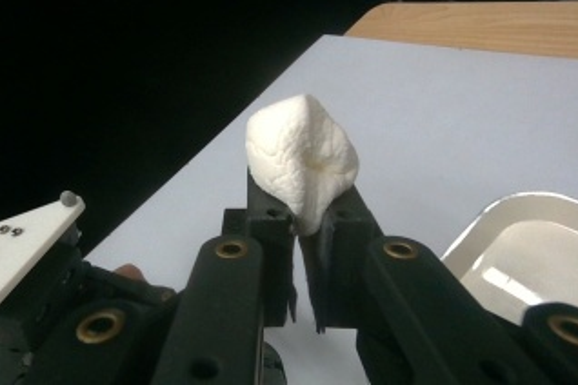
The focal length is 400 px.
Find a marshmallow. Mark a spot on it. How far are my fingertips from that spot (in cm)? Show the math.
Where the fingertips would meet: pixel (285, 189), depth ≈ 11.2 cm
Marshmallow: pixel (300, 153), depth ≈ 8.8 cm
Forward = object depth - fingertip depth = 8.8 - 11.2 = -2.4 cm
Right of the fingertips ≈ 0.2 cm
Down from the fingertips ≈ -1.0 cm
Straight-line distance = √(forward² + right² + down²) = √((-2.4)² + 0.2² + (-1.0)²) = 2.6 cm
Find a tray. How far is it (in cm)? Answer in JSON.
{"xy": [548, 249], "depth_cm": 21.5}
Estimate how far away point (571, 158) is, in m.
0.244
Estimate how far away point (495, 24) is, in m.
0.396
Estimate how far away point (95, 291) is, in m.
0.201
